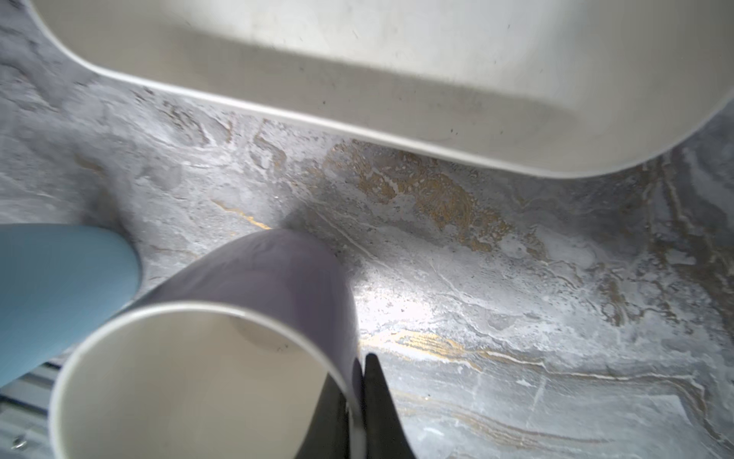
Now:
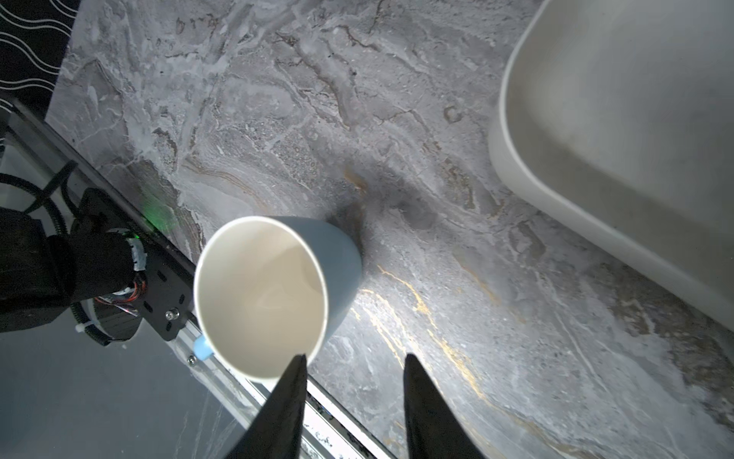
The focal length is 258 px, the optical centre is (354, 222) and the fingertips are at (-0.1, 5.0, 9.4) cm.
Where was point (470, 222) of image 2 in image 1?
[212, 158]
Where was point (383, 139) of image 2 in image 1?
[95, 107]
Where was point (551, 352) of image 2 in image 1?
[332, 254]
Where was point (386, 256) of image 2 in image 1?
[155, 232]
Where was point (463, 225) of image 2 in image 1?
[208, 165]
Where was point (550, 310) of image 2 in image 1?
[314, 214]
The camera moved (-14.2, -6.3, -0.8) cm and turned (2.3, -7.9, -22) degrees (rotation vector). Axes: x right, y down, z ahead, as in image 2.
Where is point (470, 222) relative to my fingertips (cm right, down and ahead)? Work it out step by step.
In image 1: (212, 158)
Lens distortion: small
Corrected for the turn = (212, 158) rotated by (-2.3, 7.9, 22) degrees = (285, 133)
Shift in x = 285 − 470 = -185 px
Pixels from centre = 285 − 354 = -69 px
Depth = (focal length × move right − pixels from centre × move ahead) ÷ shift = (258 × (-14.2) − (-69) × (-0.8)) ÷ (-185) = (-3663.6 − 55.2) ÷ (-185) = -3718.8 ÷ (-185) = 20.1 cm
Right of the camera = (x − centre x) × depth ÷ focal length = (470 − 354) × 20.1 ÷ 258 = 9.0 cm
Down from the camera = (y − centre y) × depth ÷ focal length = (222 − 222) × 20.1 ÷ 258 = 0.0 cm
Offset = (right, down, depth) − fingertips = (9.0, 0.0, 20.1) − (-0.1, 5.0, 9.4) = (9.1, -5.0, 10.7) cm
Between the fingers? no
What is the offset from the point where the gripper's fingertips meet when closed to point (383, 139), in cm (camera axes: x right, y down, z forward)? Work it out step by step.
In image 1: (95, 107)
Lens distortion: small
Corrected for the turn = (95, 107) rotated by (-2.3, 7.9, 22) degrees = (212, 59)
Shift in x = 212 − 383 = -171 px
Pixels from centre = 212 − 354 = -142 px
Depth = (focal length × move right − pixels from centre × move ahead) ÷ shift = (258 × (-14.2) − (-142) × (-0.8)) ÷ (-171) = (-3663.6 − 113.6) ÷ (-171) = -3777.2 ÷ (-171) = 22.1 cm
Right of the camera ≈ 2.5 cm
Down from the camera ≈ -6.6 cm
Offset = (right, down, depth) − fingertips = (2.5, -6.6, 22.1) − (-0.1, 5.0, 9.4) = (2.6, -11.6, 12.7) cm
Between the fingers? no
